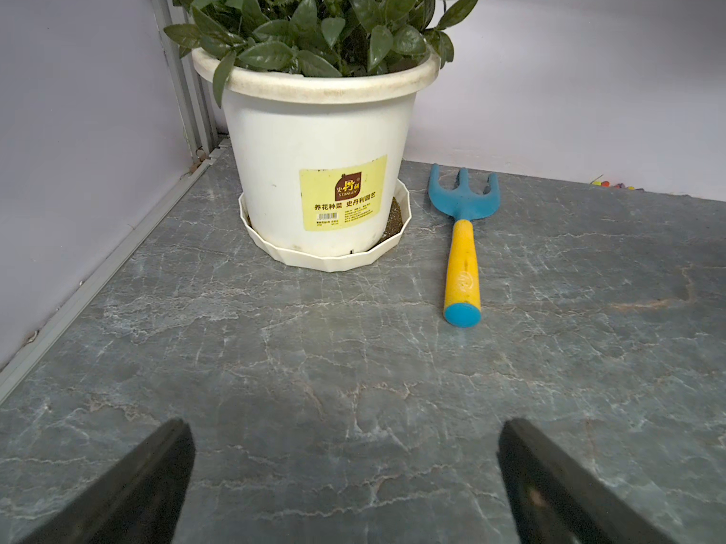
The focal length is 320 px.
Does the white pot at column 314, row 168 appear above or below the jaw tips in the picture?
above
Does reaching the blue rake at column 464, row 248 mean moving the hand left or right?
right
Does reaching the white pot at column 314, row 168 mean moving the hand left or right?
left
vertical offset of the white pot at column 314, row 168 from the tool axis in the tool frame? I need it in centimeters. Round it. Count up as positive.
4
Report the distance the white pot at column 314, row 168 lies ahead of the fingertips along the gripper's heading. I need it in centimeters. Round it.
15
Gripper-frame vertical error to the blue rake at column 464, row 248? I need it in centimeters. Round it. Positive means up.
-3
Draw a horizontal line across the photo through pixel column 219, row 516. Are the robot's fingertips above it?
yes
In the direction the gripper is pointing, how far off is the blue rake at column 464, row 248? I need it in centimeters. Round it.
18
